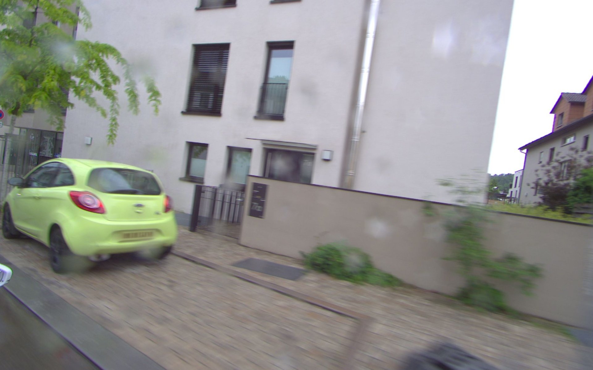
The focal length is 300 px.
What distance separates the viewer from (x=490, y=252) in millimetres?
4398

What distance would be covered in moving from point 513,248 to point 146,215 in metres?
5.37

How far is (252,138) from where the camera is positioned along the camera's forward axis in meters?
9.57

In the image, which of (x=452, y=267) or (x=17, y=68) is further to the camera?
(x=17, y=68)

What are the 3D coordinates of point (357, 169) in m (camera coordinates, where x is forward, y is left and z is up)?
(8.85, -1.72, 0.67)

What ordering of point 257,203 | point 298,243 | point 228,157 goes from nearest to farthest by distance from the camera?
point 298,243, point 257,203, point 228,157

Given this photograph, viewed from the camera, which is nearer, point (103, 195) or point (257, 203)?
point (103, 195)

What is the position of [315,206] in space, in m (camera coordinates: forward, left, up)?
(5.88, -0.35, -0.24)

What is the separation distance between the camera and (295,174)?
926cm

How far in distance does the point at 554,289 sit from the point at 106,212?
616 cm

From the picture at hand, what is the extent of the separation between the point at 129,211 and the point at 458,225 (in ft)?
16.1

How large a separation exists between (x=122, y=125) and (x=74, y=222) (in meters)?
9.21

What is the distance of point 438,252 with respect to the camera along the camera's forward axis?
16.0 feet

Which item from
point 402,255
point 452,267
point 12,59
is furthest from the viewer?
point 12,59

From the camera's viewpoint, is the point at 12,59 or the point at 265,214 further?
the point at 12,59

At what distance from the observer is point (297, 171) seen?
920cm

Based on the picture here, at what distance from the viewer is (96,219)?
402 centimetres

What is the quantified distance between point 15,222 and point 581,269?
8561 millimetres

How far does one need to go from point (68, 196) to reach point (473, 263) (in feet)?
19.0

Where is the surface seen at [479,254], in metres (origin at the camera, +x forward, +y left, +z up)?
(4.07, -2.42, -0.79)

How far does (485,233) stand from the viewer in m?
4.56

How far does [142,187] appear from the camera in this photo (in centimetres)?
447

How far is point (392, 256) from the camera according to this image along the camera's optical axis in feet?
17.1
